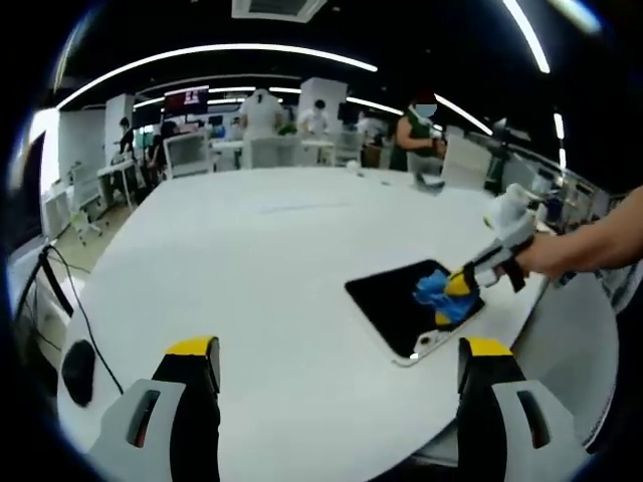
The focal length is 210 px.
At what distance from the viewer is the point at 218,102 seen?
3.896m

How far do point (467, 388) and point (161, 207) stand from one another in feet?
2.636

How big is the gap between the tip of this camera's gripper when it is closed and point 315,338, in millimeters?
136

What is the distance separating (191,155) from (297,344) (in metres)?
2.140

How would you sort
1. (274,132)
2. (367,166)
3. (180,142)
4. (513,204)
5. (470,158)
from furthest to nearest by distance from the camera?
1. (367,166)
2. (274,132)
3. (180,142)
4. (470,158)
5. (513,204)

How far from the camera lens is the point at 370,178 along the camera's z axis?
109.2cm

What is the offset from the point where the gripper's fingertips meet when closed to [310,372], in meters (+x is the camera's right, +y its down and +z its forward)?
(-0.022, 0.088, 0.079)

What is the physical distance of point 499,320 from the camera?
0.913ft

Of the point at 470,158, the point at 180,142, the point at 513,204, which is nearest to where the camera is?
the point at 513,204

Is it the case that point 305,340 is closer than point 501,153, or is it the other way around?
point 305,340

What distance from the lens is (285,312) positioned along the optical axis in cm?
27.4

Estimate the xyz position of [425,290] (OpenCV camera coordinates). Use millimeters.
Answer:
(148, 72, 315)

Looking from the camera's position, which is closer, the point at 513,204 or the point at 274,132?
the point at 513,204

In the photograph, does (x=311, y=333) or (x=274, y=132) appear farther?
(x=274, y=132)

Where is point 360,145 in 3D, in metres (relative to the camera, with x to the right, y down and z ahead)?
(0.424, -1.573, 3.080)

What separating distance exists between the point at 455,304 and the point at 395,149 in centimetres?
160.5

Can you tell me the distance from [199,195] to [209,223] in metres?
0.272

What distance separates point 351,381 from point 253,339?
0.124m

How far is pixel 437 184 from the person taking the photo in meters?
0.955

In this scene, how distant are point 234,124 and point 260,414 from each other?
5431 mm

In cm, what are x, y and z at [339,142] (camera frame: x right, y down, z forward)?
(9.0, -156.6, 297.9)

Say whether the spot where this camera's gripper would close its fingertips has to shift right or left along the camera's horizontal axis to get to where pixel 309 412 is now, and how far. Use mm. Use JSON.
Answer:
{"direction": "left", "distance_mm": 20}

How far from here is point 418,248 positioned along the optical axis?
18.54 inches

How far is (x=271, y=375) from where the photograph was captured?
19.3 centimetres

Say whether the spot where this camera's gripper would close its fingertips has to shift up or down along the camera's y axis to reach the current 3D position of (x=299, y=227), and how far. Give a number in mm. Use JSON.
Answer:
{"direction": "up", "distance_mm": 92}

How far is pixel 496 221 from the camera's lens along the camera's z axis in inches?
8.81

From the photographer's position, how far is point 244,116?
200.3 centimetres
